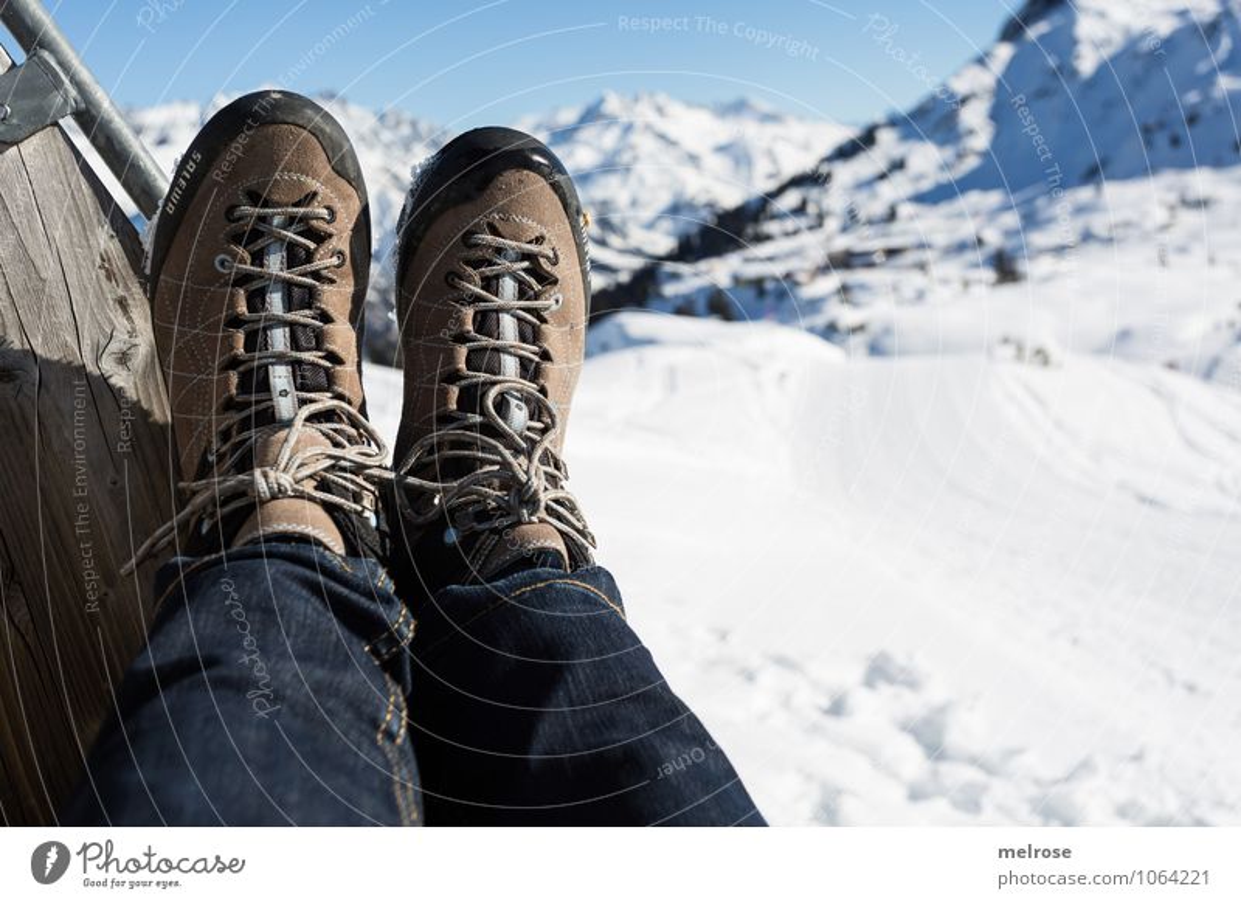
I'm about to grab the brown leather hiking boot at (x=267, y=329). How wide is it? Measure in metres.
0.120 metres

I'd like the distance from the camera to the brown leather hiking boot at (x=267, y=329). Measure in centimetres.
71.5 centimetres

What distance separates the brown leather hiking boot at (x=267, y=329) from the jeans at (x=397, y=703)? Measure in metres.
0.276 metres

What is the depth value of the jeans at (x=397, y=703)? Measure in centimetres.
53.9 centimetres

